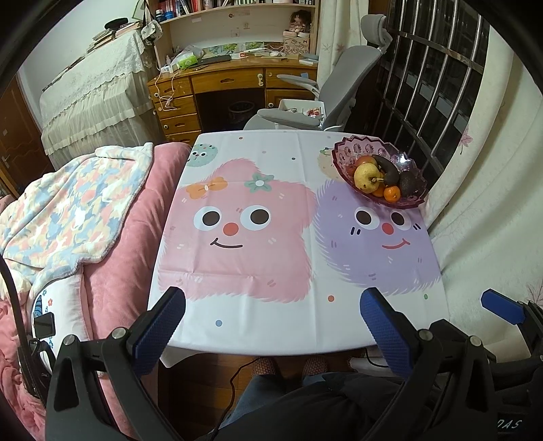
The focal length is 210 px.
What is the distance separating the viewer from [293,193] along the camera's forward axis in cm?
49.7

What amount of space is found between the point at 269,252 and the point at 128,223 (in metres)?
0.539

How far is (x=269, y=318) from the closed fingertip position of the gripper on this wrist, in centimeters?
25.0

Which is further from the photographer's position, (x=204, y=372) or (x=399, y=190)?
(x=204, y=372)

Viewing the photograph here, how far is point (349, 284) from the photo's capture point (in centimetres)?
37.7

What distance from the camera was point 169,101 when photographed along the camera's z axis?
1.146m

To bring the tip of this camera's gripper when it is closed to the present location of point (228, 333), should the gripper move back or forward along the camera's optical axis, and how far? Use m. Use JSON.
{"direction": "forward", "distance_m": 0.205}

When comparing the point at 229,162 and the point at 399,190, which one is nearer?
the point at 399,190

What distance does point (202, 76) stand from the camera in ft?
3.386

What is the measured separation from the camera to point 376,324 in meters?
0.087

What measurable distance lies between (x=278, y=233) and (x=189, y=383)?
936 mm

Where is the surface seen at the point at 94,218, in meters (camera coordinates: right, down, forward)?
(-0.710, -0.047, 0.621)

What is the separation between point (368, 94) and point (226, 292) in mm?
1144

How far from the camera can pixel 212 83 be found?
1.086 meters

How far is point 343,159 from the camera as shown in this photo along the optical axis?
0.511 meters

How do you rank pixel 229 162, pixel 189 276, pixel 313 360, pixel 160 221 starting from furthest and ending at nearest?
pixel 313 360 > pixel 160 221 > pixel 229 162 > pixel 189 276

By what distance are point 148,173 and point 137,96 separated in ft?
3.078

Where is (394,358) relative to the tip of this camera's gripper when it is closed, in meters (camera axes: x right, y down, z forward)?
(0.055, 0.021, -0.064)

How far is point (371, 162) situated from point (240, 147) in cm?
38.3

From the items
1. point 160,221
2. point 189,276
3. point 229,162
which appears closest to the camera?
point 189,276

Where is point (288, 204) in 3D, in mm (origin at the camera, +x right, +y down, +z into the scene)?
(43, -59, 479)

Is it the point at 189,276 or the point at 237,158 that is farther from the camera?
the point at 237,158

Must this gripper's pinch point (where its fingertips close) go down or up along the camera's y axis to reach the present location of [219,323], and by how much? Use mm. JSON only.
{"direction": "down", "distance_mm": 135}

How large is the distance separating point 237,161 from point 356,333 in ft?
1.691

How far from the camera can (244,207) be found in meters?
0.477

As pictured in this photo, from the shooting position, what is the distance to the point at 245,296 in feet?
1.218

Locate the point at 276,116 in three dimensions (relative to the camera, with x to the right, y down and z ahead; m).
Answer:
(0.023, -0.408, 0.670)
